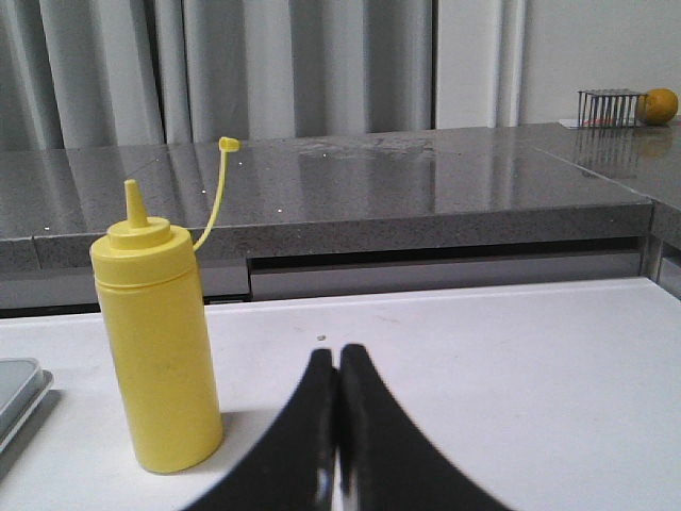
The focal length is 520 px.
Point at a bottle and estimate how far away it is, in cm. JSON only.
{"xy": [147, 284], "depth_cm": 31.6}
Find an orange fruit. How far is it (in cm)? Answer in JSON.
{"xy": [655, 111], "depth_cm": 101.5}
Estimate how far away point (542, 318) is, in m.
0.538
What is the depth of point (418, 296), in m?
0.601
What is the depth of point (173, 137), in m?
1.156
